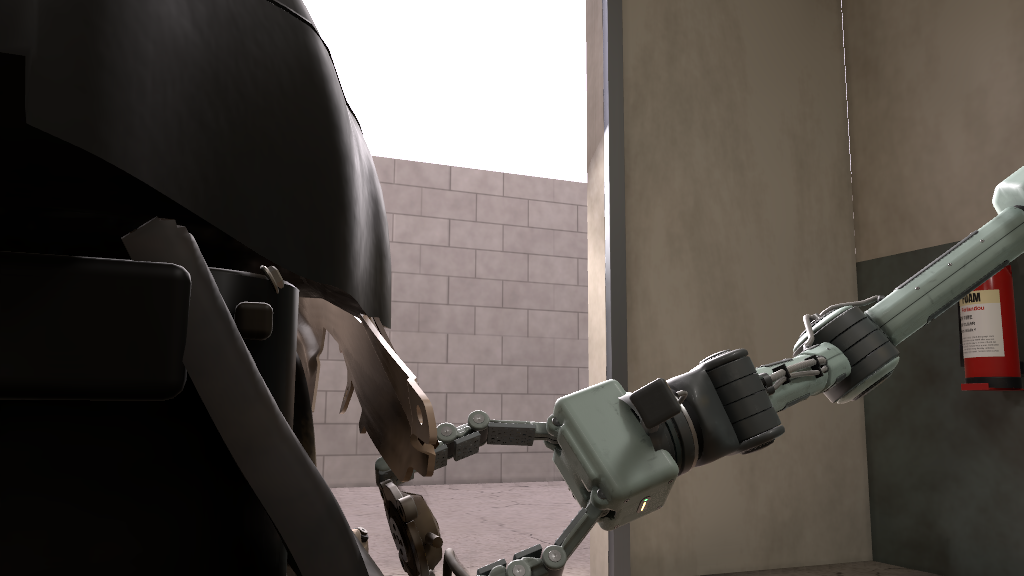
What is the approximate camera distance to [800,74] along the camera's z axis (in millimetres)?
3177

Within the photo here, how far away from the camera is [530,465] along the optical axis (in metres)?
6.285

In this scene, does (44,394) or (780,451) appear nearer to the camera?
(44,394)

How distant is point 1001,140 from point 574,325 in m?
4.170

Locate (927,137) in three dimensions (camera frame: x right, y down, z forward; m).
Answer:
(1.459, -0.528, 2.898)

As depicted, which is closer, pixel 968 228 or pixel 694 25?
pixel 968 228

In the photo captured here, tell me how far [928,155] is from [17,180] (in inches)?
122.43

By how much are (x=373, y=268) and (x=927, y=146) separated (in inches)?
115.37

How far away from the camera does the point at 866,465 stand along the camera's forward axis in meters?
3.045

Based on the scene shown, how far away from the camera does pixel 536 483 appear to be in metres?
6.145

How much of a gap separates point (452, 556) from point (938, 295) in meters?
0.765

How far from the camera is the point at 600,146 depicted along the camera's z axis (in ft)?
9.187

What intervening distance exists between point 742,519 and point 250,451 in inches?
110.13

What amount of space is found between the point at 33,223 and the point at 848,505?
312.6cm

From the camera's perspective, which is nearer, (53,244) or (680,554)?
(53,244)

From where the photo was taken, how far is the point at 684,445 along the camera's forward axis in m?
0.548

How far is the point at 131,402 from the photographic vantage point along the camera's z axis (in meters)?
0.250

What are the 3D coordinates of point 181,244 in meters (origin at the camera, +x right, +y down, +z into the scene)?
(-0.098, -0.013, 0.245)

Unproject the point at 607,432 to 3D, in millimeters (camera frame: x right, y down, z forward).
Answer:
(63, 95, 543)

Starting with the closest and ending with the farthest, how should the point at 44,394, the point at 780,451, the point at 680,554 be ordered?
1. the point at 44,394
2. the point at 680,554
3. the point at 780,451

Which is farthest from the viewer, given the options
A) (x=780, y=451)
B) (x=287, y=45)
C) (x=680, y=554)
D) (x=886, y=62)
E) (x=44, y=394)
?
(x=886, y=62)

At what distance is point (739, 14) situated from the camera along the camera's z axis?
3.096m

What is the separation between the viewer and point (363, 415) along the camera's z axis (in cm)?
50.8
